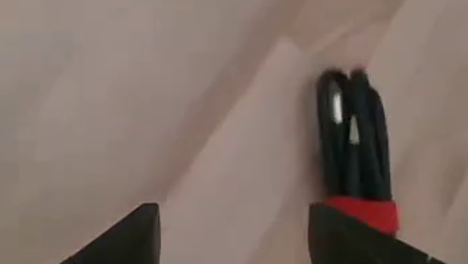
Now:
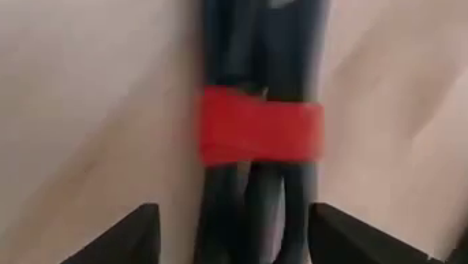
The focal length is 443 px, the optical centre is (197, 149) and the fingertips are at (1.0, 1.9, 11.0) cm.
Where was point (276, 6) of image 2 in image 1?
[354, 143]
